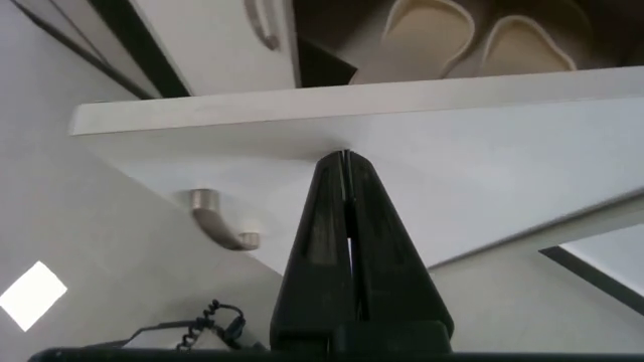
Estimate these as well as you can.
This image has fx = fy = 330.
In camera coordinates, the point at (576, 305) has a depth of 88.4 cm.
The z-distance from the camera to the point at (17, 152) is 115.0 cm.
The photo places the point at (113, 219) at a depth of 104.7 cm.
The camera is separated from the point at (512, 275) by 92.8 cm.
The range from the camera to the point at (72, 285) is 100.1 cm.
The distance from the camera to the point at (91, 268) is 101.2 cm.
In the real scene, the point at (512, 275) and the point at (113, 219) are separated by 121.7 cm, point to point.
